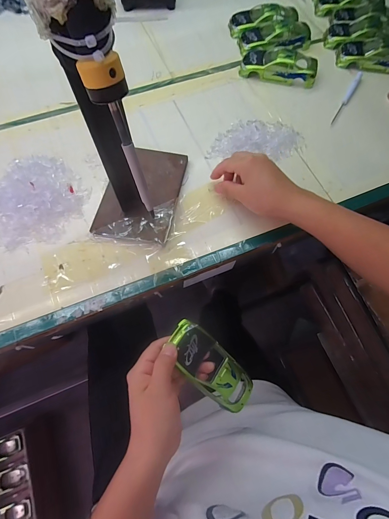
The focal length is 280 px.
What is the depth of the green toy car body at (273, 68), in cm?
47.2
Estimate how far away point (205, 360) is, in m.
0.303
